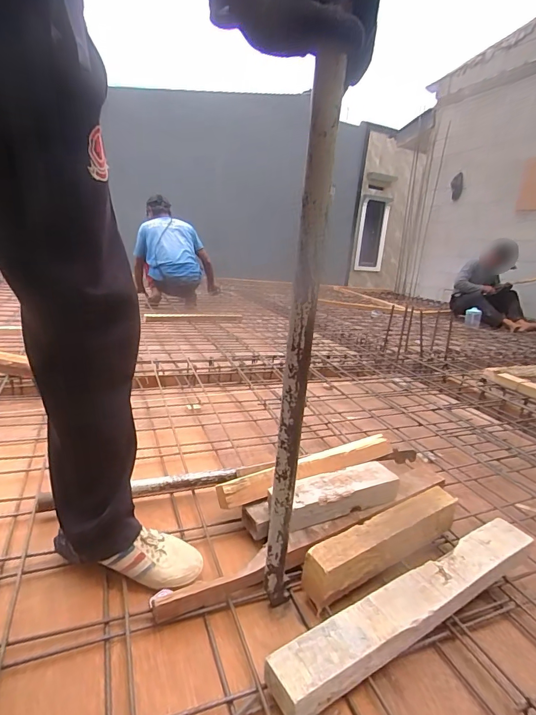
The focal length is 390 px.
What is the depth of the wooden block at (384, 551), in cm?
69.5
